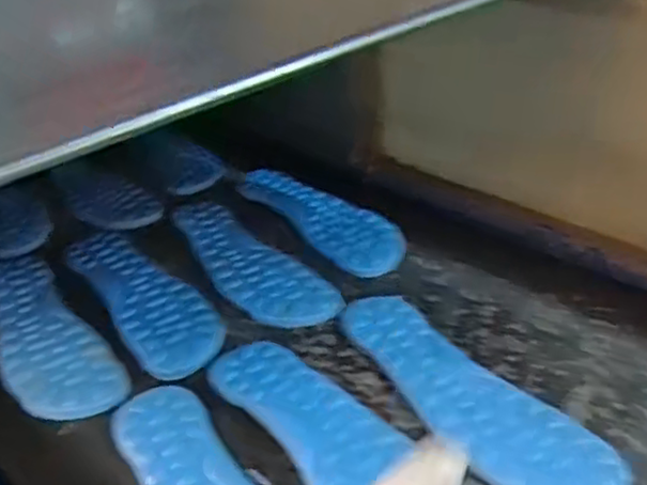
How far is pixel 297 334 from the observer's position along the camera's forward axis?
2.102ft

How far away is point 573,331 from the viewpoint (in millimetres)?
623

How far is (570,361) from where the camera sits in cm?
59.4

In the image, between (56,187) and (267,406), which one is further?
(56,187)

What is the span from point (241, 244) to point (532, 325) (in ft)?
0.975

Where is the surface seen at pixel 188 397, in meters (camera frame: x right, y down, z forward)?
(-0.105, 0.122, 0.562)

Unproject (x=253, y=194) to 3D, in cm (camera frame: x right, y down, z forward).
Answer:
(-8.0, -5.5, 83.5)

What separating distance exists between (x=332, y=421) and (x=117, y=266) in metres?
0.305

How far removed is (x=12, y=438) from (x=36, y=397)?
0.035 metres

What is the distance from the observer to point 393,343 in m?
0.607

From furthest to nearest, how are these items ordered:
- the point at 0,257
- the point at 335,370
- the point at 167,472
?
1. the point at 0,257
2. the point at 335,370
3. the point at 167,472

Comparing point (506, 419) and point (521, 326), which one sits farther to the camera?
point (521, 326)

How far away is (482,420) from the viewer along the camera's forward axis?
0.524 metres

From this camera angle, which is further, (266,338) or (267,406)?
(266,338)

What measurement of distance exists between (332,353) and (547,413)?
179mm

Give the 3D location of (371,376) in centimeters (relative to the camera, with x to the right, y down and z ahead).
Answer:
(3.9, 10.9, 59.3)

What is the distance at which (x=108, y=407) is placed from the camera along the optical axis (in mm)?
568

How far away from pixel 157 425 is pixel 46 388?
0.373ft

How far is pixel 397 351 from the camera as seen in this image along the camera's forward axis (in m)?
0.599

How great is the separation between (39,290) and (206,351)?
0.200 meters

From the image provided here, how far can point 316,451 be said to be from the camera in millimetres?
516

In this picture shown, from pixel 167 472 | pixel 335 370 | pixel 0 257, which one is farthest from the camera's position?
pixel 0 257

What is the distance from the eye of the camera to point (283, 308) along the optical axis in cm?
66.7
